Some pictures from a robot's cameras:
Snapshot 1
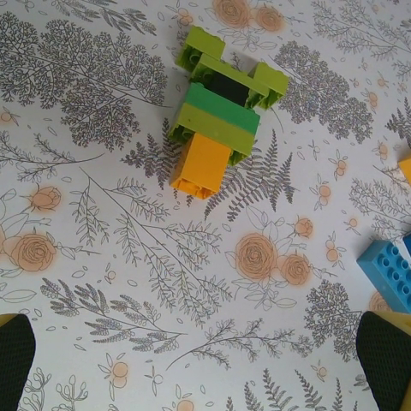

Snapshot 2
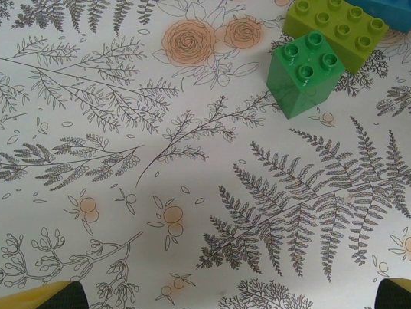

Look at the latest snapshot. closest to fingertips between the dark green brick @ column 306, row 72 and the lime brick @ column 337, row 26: dark green brick
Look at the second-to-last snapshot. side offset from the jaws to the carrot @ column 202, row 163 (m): 0.009 to the right
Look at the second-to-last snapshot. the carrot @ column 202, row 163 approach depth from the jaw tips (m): 0.172
